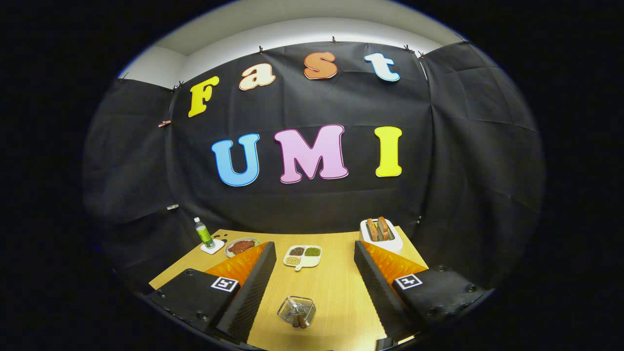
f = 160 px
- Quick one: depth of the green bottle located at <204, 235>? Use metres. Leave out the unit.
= 0.67
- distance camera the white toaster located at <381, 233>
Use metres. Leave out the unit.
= 0.47
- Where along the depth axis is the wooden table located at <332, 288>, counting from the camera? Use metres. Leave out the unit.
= 0.40
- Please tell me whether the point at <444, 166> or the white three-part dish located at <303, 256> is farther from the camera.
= point at <444, 166>
